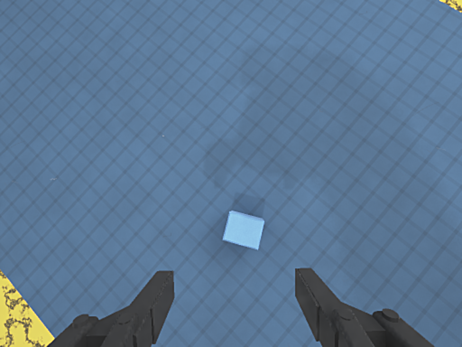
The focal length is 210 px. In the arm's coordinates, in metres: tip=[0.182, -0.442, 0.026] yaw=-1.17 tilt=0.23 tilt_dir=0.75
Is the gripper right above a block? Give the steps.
Block: pixel (244, 229)
Going straight down, the gripper lands at: (241, 243)
Error right in the picture ≈ 0.003 m
Error up in the picture ≈ 0.018 m
Picture right, in the arm's axes = (cos(yaw), sin(yaw)) = (cos(-1.17), sin(-1.17)) = (0.390, -0.921)
Picture up, in the arm's axes = (-sin(yaw), cos(yaw)) = (0.921, 0.390)
Move = error right × picture right + error up × picture up = 0.003 × (0.390, -0.921) + 0.018 × (0.921, 0.390) = (0.018, 0.004) m
New position = tip + move = (0.182, -0.442) + (0.018, 0.004) = (0.200, -0.438) m
Length of the move = √(0.018² + 0.004²) = 0.018 m
Lined up (within 0.02 m)? 0.018 < 0.02, so yes
